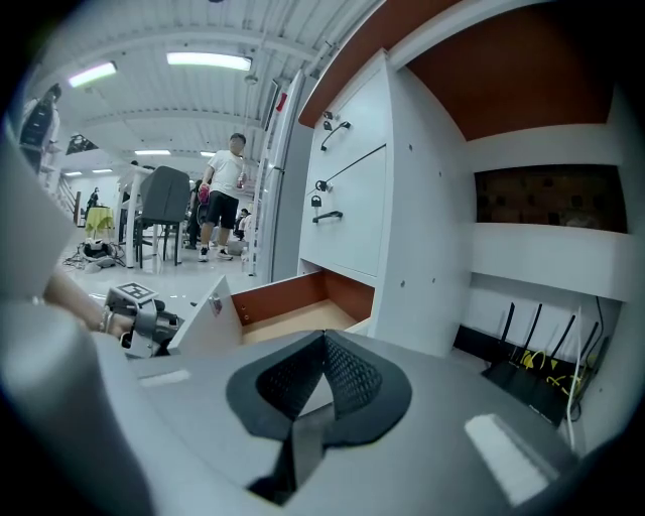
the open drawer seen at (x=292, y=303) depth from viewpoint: 0.42 meters.
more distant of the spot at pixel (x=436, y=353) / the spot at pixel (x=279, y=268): The spot at pixel (x=279, y=268).
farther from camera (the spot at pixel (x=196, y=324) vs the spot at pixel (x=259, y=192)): The spot at pixel (x=259, y=192).
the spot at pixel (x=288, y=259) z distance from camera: 0.77 meters.
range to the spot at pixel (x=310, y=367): 0.09 meters.
